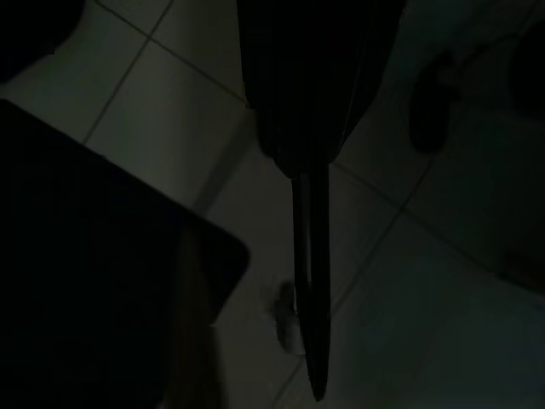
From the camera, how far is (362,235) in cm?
71.8

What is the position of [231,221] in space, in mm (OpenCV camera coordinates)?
(-84, 21, 696)

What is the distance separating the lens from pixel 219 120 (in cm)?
67.3

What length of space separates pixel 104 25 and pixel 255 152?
1.237 feet

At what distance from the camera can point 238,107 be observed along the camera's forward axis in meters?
0.672

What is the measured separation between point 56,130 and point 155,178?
211 millimetres

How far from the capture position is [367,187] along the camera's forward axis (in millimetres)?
706

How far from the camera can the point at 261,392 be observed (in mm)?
741

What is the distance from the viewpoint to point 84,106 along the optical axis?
65.8 cm

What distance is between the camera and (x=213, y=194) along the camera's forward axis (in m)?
0.688

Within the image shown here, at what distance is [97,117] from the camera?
0.662 m

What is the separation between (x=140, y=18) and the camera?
2.119 ft

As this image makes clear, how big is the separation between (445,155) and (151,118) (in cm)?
61.0

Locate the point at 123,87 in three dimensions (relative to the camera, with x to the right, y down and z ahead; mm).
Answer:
(-291, -244, 658)

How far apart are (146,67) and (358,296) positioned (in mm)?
640

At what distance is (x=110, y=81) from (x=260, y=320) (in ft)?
1.874

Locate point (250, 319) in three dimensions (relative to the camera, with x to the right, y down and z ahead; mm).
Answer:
(-46, 230, 721)

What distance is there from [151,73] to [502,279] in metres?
0.865
